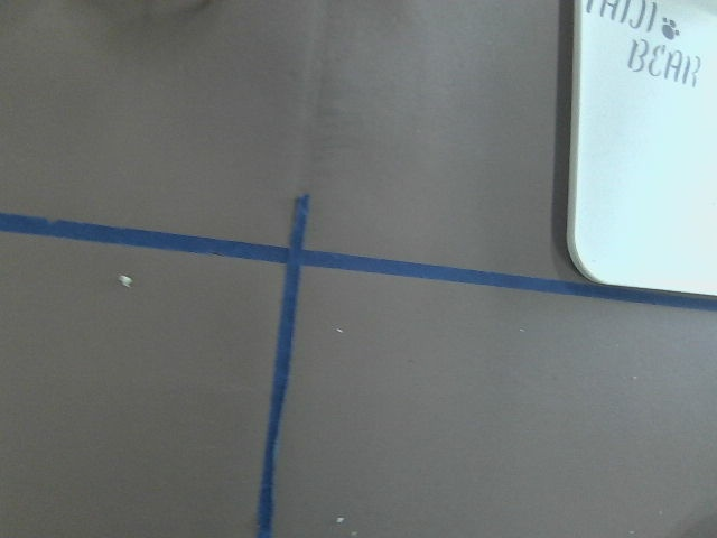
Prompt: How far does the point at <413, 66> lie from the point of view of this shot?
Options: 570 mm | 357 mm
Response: 357 mm

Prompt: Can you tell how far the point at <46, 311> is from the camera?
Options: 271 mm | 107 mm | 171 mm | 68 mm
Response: 271 mm

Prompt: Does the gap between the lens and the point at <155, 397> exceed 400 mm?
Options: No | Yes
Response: No

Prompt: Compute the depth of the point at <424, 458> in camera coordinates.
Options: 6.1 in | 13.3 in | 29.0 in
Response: 13.3 in

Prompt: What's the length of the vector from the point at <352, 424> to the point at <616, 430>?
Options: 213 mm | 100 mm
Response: 213 mm

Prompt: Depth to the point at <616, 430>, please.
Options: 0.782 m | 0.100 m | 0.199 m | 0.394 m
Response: 0.394 m

